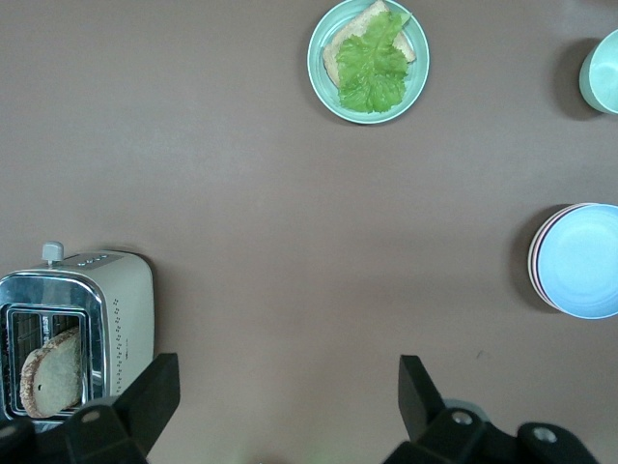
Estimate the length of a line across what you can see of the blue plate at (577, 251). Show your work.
Actual span ~ 19.1 cm
Edges: (577, 208), (577, 316)
Apparent span = 316 - 208 = 108 px
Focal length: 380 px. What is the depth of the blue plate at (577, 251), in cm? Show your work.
Distance = focal length * actual span / apparent span = 380 * 19.1 / 108 = 67.2 cm
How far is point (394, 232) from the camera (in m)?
0.667
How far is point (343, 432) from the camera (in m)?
0.717
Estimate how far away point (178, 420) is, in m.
0.708
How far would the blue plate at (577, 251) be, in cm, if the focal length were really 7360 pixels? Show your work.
Distance = focal length * actual span / apparent span = 7360 * 19.1 / 108 = 1301.6 cm
